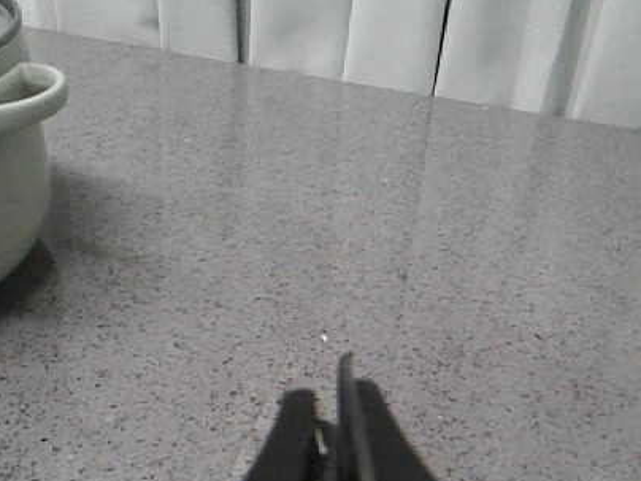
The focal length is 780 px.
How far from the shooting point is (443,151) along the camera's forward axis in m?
0.638

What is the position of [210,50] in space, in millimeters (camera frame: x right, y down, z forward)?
(-112, -194, 793)

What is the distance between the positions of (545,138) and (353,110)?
16.9 cm

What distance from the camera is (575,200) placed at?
1.899 feet

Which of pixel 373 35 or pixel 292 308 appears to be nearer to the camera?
pixel 292 308

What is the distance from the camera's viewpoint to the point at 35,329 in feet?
1.309

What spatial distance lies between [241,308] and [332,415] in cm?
33.1

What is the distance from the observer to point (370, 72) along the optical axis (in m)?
0.762

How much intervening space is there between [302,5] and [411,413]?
0.498 meters

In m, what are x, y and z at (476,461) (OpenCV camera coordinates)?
(0.069, 0.097, 0.346)

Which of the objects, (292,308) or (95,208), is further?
(95,208)

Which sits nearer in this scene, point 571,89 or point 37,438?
point 37,438

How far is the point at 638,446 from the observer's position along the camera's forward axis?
14.26 inches

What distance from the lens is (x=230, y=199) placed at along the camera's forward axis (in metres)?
0.538

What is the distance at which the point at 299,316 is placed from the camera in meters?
0.427

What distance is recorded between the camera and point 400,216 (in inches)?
21.08

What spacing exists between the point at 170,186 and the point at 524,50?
14.35 inches

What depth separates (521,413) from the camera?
37.5 centimetres

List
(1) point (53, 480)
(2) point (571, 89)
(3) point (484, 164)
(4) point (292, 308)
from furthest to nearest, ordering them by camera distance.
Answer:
1. (2) point (571, 89)
2. (3) point (484, 164)
3. (4) point (292, 308)
4. (1) point (53, 480)

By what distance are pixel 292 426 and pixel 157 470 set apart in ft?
0.814

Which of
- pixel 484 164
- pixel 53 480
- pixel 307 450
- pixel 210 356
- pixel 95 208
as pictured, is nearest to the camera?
pixel 307 450

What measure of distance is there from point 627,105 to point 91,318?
0.523 m

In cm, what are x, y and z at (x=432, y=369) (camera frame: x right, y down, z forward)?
(5.7, 6.5, 39.8)
